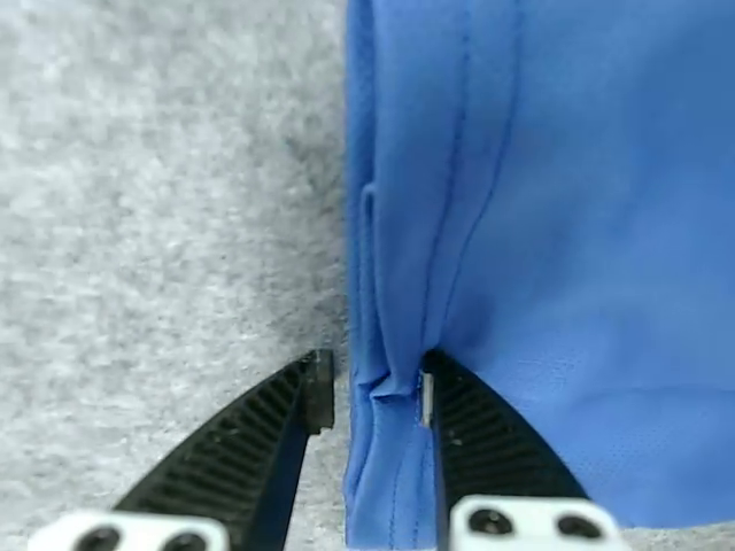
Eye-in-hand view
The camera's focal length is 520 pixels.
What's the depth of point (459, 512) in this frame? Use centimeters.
roughly 7.4 cm
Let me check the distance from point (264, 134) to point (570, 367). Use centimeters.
roughly 9.3 cm
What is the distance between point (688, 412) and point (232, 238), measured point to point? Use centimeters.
roughly 12.9 cm
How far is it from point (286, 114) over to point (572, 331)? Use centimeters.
roughly 8.3 cm
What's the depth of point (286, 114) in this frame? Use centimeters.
roughly 9.7 cm
